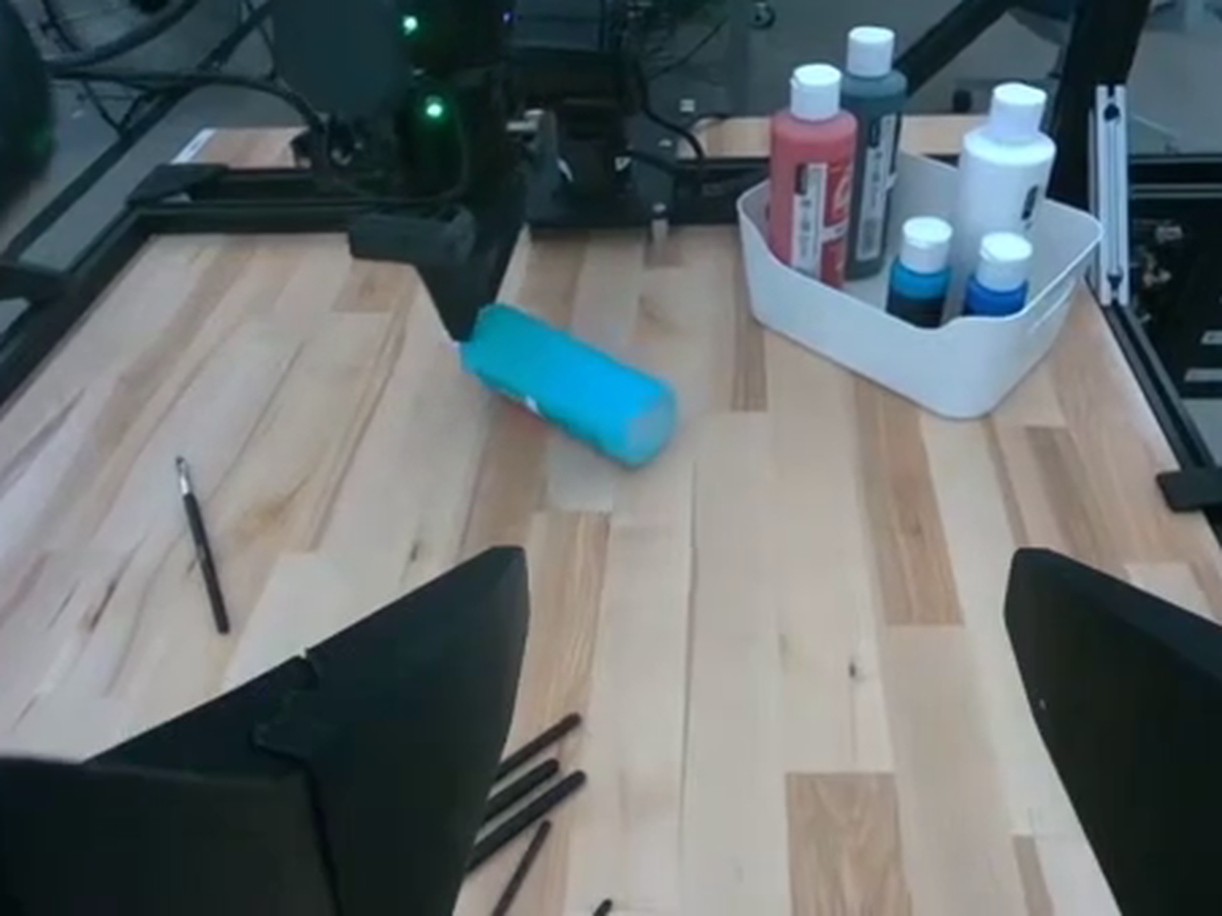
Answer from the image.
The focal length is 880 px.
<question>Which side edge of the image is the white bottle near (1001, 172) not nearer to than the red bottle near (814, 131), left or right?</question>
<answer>left</answer>
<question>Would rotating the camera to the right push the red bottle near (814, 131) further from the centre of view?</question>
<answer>no</answer>
